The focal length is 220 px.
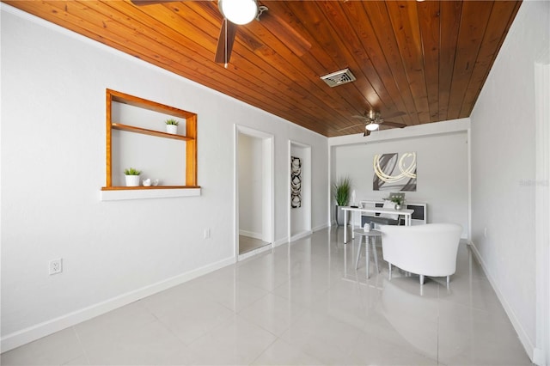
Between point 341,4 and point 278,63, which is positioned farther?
point 278,63

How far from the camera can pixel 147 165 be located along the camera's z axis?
2.52 m

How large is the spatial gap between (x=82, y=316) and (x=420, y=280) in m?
3.47

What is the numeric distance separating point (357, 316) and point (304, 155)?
3.88 meters

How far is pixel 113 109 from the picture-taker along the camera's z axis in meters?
2.30

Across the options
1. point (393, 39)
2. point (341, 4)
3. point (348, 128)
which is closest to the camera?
point (341, 4)

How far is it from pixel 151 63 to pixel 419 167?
18.5 feet

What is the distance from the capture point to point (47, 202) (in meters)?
1.82

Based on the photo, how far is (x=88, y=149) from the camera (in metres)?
2.02

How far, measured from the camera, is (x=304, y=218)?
5.46 m

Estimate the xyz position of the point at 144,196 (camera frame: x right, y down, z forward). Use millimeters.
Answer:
(-1381, 141, 2379)

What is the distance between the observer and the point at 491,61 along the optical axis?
7.64 feet

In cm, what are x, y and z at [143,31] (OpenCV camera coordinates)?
(-111, -128, 189)

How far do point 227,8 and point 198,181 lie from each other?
2049 mm

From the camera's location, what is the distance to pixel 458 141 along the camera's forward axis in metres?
4.90

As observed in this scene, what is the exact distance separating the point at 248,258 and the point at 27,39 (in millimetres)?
3367

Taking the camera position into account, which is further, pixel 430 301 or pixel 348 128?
pixel 348 128

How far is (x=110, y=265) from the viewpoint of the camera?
216cm

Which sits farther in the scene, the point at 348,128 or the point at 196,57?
the point at 348,128

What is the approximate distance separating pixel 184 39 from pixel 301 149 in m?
3.73

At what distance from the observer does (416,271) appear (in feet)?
8.53

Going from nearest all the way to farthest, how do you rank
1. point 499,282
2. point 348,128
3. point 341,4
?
1. point 341,4
2. point 499,282
3. point 348,128

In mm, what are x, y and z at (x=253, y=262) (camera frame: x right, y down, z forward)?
(-338, 1225, 3457)
